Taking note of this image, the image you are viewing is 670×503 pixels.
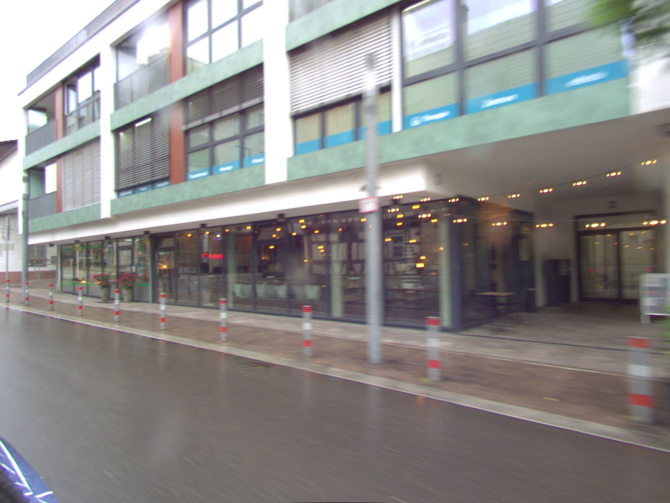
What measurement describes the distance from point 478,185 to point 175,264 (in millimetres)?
10238

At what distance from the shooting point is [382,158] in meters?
7.61

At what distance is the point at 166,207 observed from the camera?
12460 millimetres

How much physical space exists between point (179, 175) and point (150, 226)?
84.1 inches

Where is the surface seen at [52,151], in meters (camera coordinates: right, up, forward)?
(-11.60, 4.02, 17.35)

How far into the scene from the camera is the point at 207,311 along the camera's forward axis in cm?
1242

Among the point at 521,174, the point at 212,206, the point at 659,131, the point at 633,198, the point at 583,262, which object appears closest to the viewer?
the point at 659,131

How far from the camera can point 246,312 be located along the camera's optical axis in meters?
12.0

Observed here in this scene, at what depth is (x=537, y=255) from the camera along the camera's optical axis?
542 inches

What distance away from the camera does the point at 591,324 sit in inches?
345

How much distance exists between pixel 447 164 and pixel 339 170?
2089mm

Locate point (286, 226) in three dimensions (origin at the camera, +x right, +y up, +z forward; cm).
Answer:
(-129, 63, 1104)

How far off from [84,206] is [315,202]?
35.9 feet

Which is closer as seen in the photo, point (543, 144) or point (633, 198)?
point (543, 144)

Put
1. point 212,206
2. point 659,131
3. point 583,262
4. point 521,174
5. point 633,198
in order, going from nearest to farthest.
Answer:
point 659,131
point 521,174
point 212,206
point 633,198
point 583,262

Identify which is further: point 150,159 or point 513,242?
point 150,159

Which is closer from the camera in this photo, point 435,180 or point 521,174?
point 435,180

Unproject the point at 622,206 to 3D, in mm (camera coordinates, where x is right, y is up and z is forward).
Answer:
(8487, 1303, 12201)

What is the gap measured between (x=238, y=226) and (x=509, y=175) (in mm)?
8187

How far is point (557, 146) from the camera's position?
22.7 feet

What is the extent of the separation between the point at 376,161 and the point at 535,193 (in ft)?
20.6

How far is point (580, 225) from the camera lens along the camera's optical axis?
516 inches

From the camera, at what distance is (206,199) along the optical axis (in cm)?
1118
